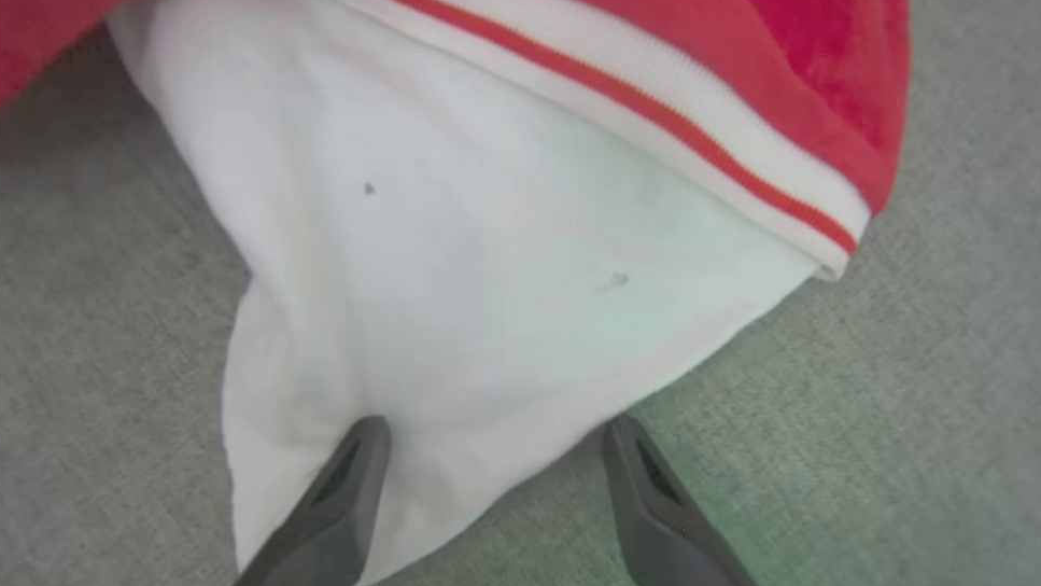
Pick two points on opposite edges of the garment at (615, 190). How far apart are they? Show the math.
Real size ≈ 11.1 cm
Endpoints: (252, 278), (849, 134)
Size in pixels = √((849 − 252)² + (278 − 134)²) = 614 px
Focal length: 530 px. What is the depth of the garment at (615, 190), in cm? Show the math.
Distance = focal length × real size ÷ size in pixels = 530 × 11.1 ÷ 614 = 9.6 cm
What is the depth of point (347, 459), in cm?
8.8
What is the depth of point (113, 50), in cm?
10.8
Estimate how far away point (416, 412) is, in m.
0.095
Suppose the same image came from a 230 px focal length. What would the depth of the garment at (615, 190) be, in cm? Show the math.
Distance = focal length × real size ÷ size in pixels = 230 × 11.1 ÷ 614 = 4.2 cm
